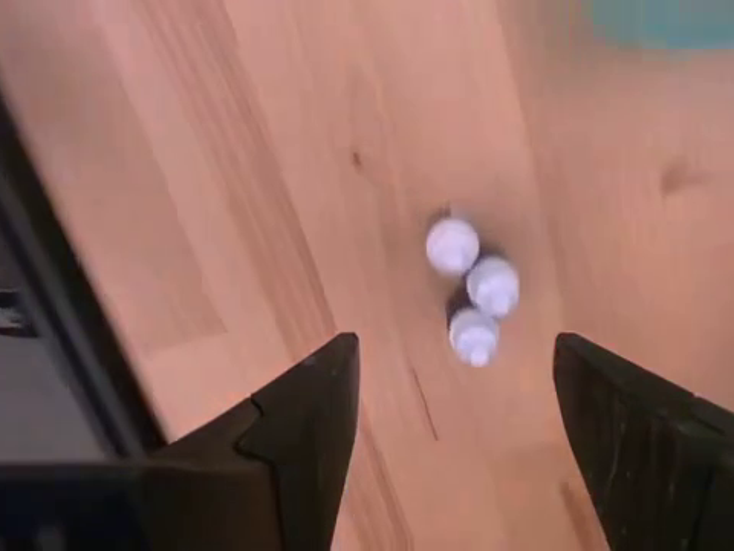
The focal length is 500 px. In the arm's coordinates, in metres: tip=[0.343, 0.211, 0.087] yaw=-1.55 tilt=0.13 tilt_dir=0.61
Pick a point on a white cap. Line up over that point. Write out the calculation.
White cap: pixel (474, 331)
Where the gripper would land: (464, 287)
Gap right in the image ≈ 0.004 m
Gap up in the image ≈ -0.015 m
Image right, in the arm's axes = (cos(yaw), sin(yaw)) = (cos(-1.55), sin(-1.55)) = (0.021, -1.000)
Image up, in the arm's axes = (-sin(yaw), cos(yaw)) = (1.000, 0.021)
Move = gap right * image right + gap up * image up = 0.004 * (0.021, -1.000) + (-0.015) * (1.000, 0.021) = (-0.015, -0.004) m
Target = tip + move = (0.343, 0.211) + (-0.015, -0.004) = (0.328, 0.207) m
Distance to move = sqrt((-0.015)^2 + (-0.004)^2) = 0.016 m
Lined up to begin with (within 0.02 m)? 0.016 < 0.02, so yes
